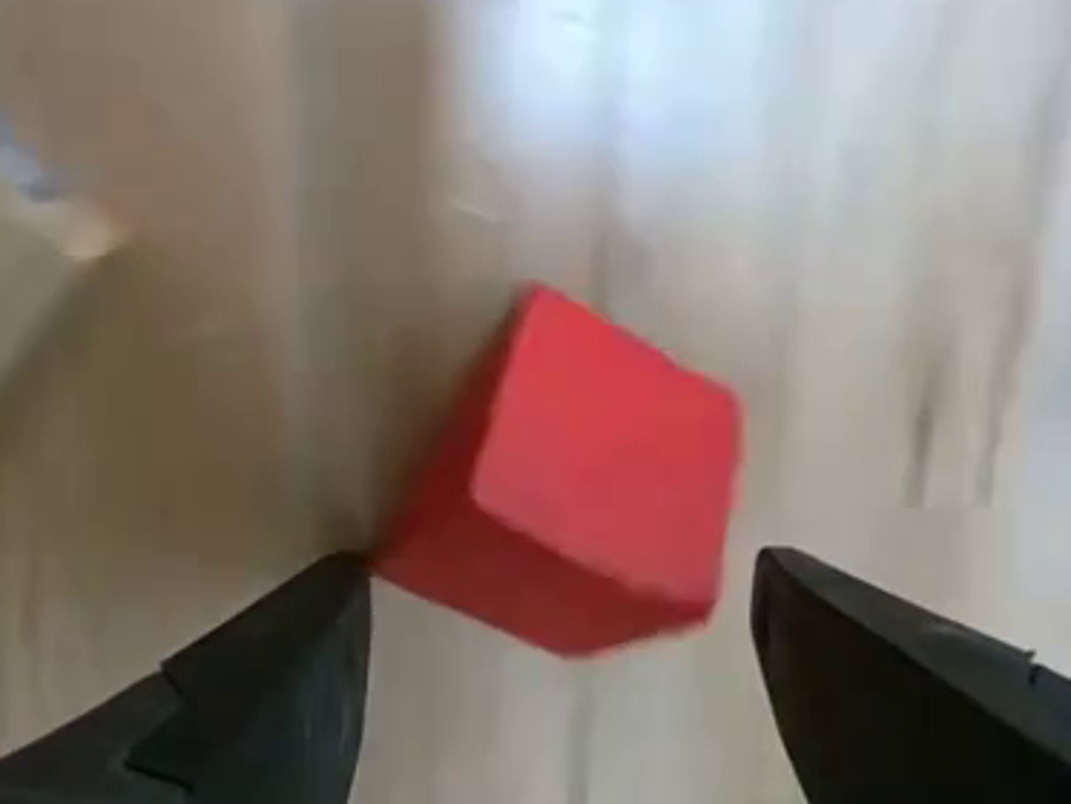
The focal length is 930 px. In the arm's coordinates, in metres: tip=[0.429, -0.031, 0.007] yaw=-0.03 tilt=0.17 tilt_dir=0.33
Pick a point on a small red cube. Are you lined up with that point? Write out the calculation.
Small red cube: pixel (567, 515)
Going straight down, the gripper lands at: (576, 590)
Error right in the picture ≈ -0.004 m
Error up in the picture ≈ 0.015 m
Picture right, in the arm's axes = (cos(yaw), sin(yaw)) = (cos(-0.03), sin(-0.03)) = (1.000, -0.030)
Picture up, in the arm's axes = (-sin(yaw), cos(yaw)) = (0.030, 1.000)
Move = error right × picture right + error up × picture up = -0.004 × (1.000, -0.030) + 0.015 × (0.030, 1.000) = (-0.004, 0.015) m
Goal = tip + move = (0.429, -0.031) + (-0.004, 0.015) = (0.425, -0.016) m
Length of the move = √((-0.004)² + 0.015²) = 0.016 m
Lined up (within 0.02 m)? 0.016 < 0.02, so yes
